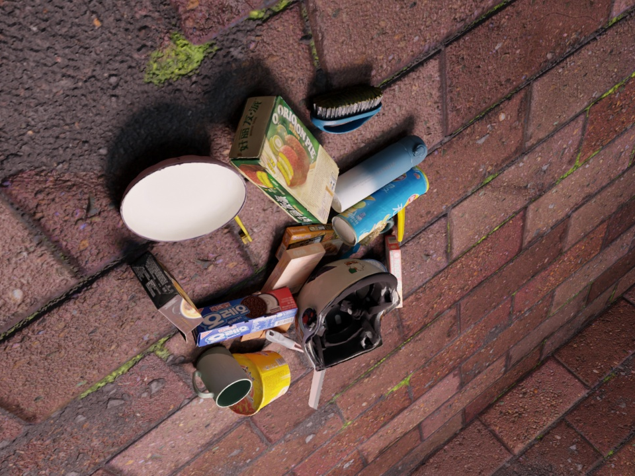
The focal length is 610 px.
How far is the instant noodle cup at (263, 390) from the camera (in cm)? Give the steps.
Endpoints: (253, 352), (253, 414)
Actual span ~ 14.0 cm
Span in the image = 414 - 352 = 62 px
Distance = focal length * actual span / span in the image = 610 * 14.0 / 62 = 137.7 cm
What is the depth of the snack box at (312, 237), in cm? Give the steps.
Endpoints: (277, 249), (342, 243)
Actual span ~ 13.2 cm
Span in the image = sqrt((342 - 277)**2 + (249 - 243)**2) = 65 px
Distance = focal length * actual span / span in the image = 610 * 13.2 / 65 = 123.9 cm
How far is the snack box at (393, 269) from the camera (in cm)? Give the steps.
Endpoints: (393, 234), (396, 307)
Actual span ~ 17.1 cm
Span in the image = sqrt((396 - 393)**2 + (307 - 234)**2) = 73 px
Distance = focal length * actual span / span in the image = 610 * 17.1 / 73 = 142.9 cm
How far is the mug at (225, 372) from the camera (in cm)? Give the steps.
Endpoints: (201, 353), (238, 402)
Actual span ~ 12.9 cm
Span in the image = sqrt((238 - 201)**2 + (402 - 353)**2) = 61 px
Distance = focal length * actual span / span in the image = 610 * 12.9 / 61 = 129.0 cm
